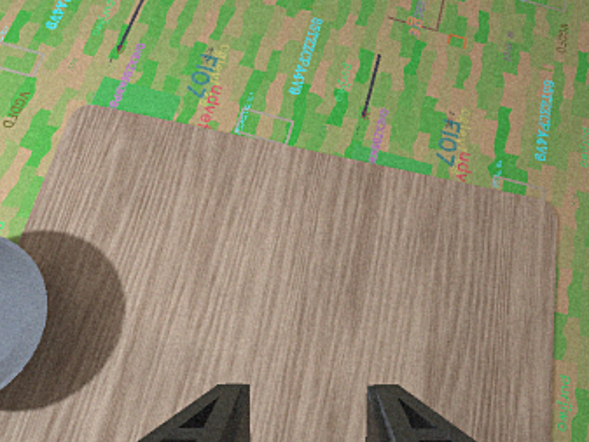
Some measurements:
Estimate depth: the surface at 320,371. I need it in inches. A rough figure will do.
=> 15 in
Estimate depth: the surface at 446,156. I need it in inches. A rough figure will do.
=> 18 in
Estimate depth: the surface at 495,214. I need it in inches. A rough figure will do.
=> 17 in
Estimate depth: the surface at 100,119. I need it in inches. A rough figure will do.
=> 18 in
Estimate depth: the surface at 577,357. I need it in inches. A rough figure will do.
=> 16 in
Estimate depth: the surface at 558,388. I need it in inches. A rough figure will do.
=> 16 in
